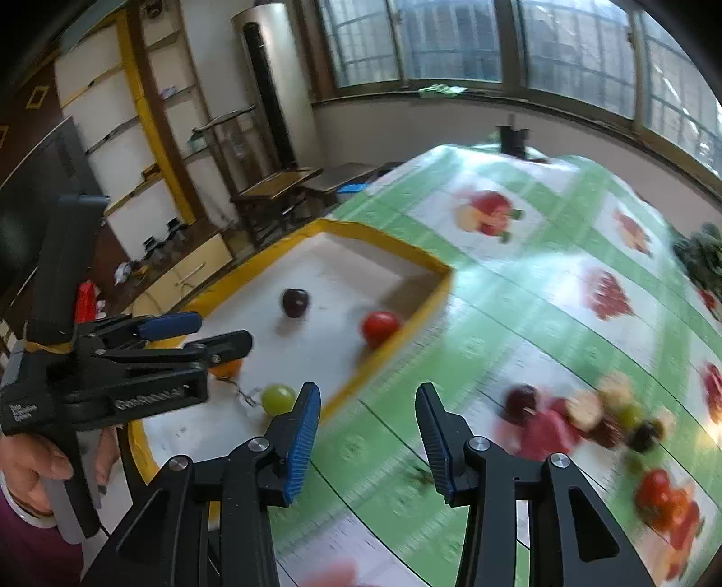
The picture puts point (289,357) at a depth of 24.2 cm.
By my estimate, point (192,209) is 158.7 cm from the camera.
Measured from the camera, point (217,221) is 181.2 cm away.
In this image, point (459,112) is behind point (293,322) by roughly 76.7 cm.
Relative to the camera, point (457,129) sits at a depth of 111.0 cm.
